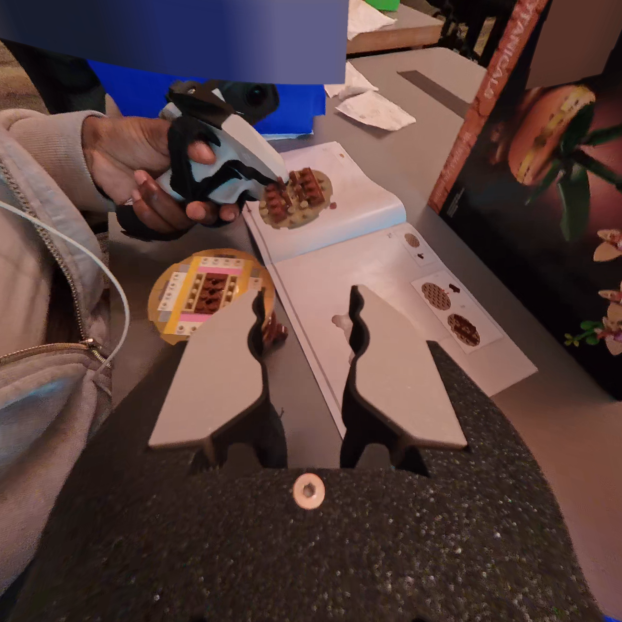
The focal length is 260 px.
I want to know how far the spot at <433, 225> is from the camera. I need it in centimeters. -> 31.1 centimeters.
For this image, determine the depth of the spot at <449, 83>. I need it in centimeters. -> 52.8 centimeters.
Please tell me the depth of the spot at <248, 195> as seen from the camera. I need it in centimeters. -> 22.0 centimeters.
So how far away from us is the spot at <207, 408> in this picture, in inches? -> 2.7 inches.
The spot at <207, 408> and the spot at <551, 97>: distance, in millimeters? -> 293 millimeters.
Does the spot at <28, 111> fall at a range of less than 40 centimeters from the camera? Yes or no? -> Yes.
